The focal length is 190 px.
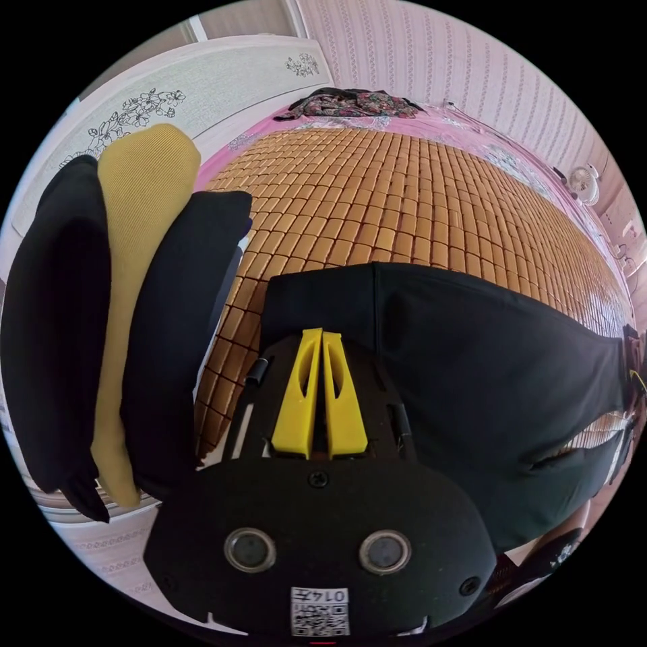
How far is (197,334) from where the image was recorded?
110 millimetres

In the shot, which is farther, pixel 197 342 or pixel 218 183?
pixel 218 183

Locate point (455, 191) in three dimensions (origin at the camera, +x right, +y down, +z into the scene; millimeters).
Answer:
(219, -230, 220)

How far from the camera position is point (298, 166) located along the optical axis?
0.920 feet

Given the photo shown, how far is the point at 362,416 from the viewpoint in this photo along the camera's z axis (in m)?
0.070

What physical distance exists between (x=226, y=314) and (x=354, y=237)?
174 millimetres

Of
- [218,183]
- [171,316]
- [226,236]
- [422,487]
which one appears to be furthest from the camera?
[218,183]

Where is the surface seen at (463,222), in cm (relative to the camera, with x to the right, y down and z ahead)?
(19.6, -15.2, 20.0)

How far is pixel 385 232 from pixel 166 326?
23.4 cm

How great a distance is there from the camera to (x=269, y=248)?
0.718 feet

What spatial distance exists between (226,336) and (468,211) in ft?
1.237

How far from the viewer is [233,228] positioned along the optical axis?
0.116 meters

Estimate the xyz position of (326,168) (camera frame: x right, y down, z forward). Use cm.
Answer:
(0.3, -28.9, 26.7)

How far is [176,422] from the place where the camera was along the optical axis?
0.325 feet

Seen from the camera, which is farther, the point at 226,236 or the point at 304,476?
the point at 226,236

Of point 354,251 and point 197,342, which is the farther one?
point 354,251

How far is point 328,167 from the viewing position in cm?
26.9

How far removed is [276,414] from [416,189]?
0.337 meters

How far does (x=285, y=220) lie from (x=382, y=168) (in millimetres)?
206

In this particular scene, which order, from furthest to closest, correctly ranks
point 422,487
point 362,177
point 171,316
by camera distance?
1. point 362,177
2. point 171,316
3. point 422,487

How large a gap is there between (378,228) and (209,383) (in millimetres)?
266

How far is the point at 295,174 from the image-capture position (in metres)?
0.270

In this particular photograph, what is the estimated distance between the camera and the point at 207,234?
102mm
